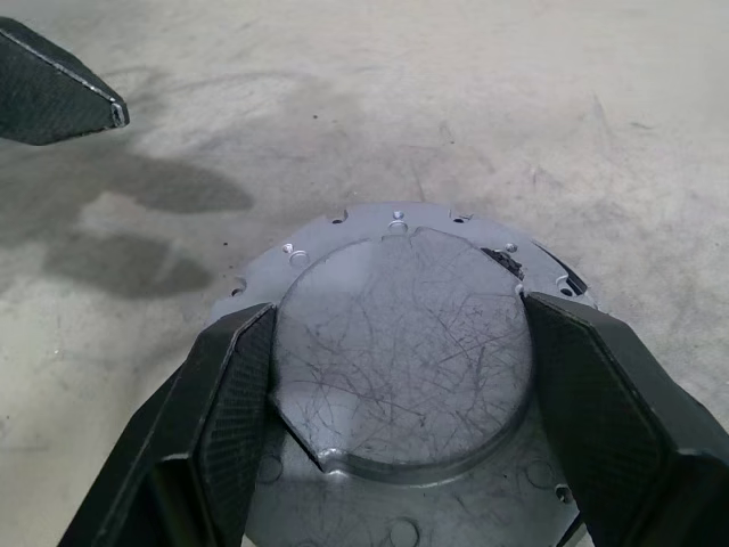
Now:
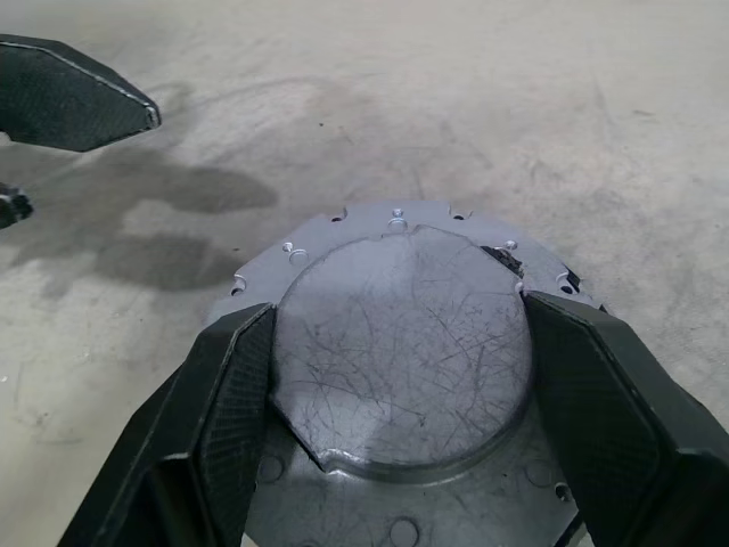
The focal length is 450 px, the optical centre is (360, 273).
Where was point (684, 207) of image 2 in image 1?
[684, 223]
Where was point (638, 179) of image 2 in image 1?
[639, 192]
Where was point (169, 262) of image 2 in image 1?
[150, 254]
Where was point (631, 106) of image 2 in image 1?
[630, 118]
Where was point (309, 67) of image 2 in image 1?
[302, 56]
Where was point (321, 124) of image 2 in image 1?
[315, 116]
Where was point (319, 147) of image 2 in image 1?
[314, 140]
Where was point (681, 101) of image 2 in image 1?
[678, 117]
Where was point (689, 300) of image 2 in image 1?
[692, 316]
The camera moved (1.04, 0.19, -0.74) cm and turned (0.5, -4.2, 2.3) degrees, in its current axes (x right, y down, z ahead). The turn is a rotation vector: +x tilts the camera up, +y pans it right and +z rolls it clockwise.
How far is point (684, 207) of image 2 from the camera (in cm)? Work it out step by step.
Match in image 1: (684, 223)
Lens distortion: small
With the camera's turn undone = (684, 223) rotated by (-0.5, 4.2, -2.3) degrees = (734, 210)
Shift in x = 734 − 684 = 50 px
Pixels from centre = 734 − 360 = 374 px
Depth = (focal length × move right − pixels from centre × move ahead) / shift = (450 × 1.04 − 374 × (-0.74)) / 50 = (468 − (-276.76)) / 50 = 744.76 / 50 = 14.9 cm
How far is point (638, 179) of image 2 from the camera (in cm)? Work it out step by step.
Match in image 1: (639, 192)
Lens distortion: small
With the camera's turn undone = (639, 192) rotated by (-0.5, 4.2, -2.3) degrees = (683, 180)
Shift in x = 683 − 638 = 45 px
Pixels from centre = 683 − 360 = 323 px
Depth = (focal length × move right − pixels from centre × move ahead) / shift = (450 × 1.04 − 323 × (-0.74)) / 45 = (468 − (-239.02)) / 45 = 707.02 / 45 = 15.7 cm
